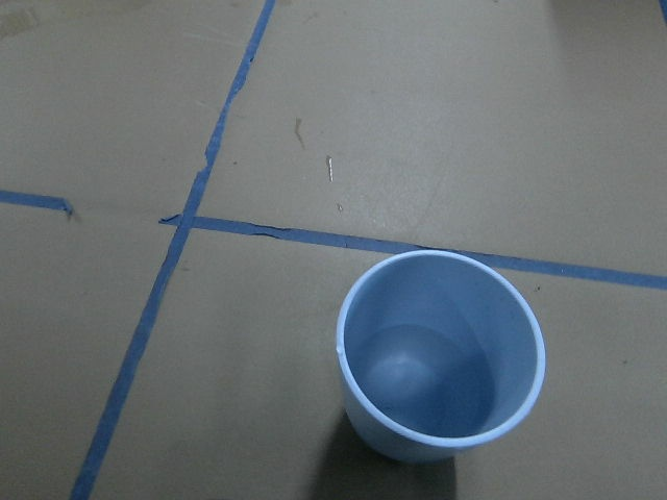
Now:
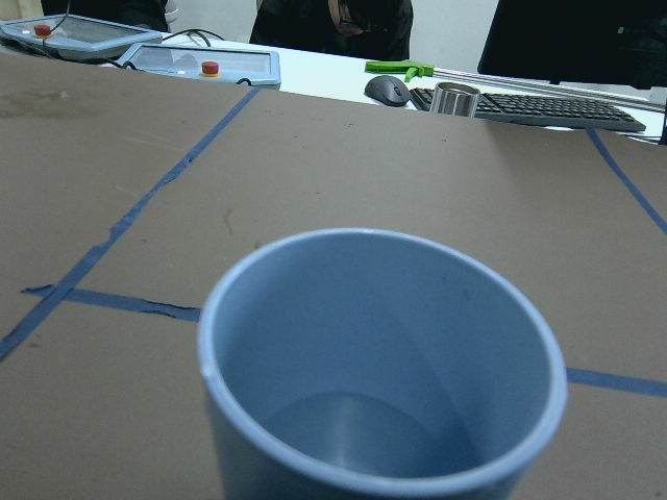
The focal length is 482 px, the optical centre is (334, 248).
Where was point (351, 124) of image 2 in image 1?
out of view
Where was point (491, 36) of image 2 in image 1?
out of view
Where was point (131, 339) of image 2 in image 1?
[251, 259]
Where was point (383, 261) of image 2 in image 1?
[451, 266]
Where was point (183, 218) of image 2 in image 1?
[261, 134]
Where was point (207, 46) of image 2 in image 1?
out of view
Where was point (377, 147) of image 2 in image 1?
[427, 20]
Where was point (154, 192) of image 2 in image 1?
[229, 104]
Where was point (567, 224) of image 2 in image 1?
[607, 111]
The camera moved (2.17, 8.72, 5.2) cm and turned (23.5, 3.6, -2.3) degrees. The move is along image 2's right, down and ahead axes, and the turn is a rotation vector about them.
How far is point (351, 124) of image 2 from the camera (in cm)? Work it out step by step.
Same point in image 1: out of view, so can't triangulate
Depth ≈ 52.2 cm
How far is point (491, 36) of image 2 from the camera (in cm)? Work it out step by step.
Same point in image 1: out of view, so can't triangulate
Depth ≈ 59.6 cm
